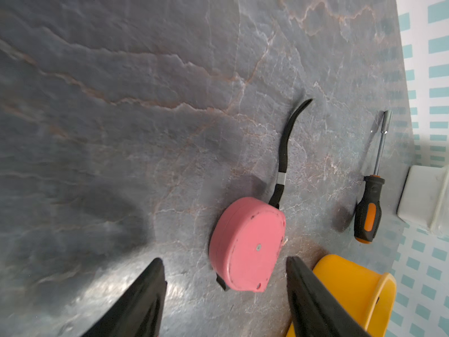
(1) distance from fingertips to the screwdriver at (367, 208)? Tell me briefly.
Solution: The gap between the jaw tips and the screwdriver at (367, 208) is about 28.4 centimeters.
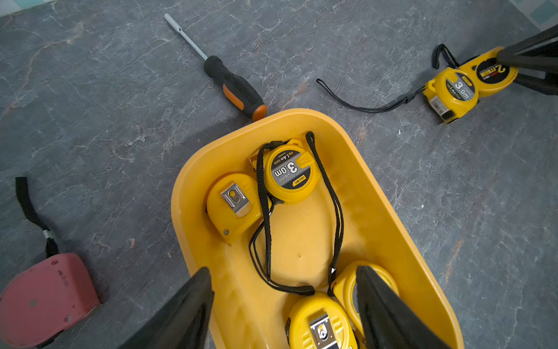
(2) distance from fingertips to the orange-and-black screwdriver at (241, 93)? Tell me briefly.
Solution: The gap between the jaw tips and the orange-and-black screwdriver at (241, 93) is about 18.7 centimeters.
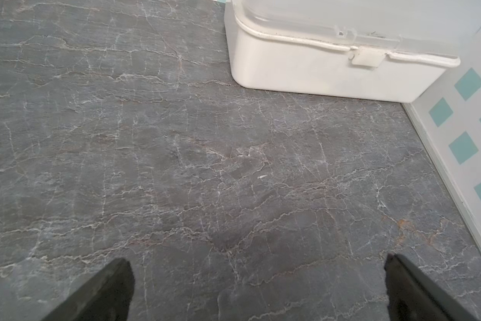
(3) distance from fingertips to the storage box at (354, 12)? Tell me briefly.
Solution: The gap between the jaw tips and the storage box at (354, 12) is about 22.6 centimeters.
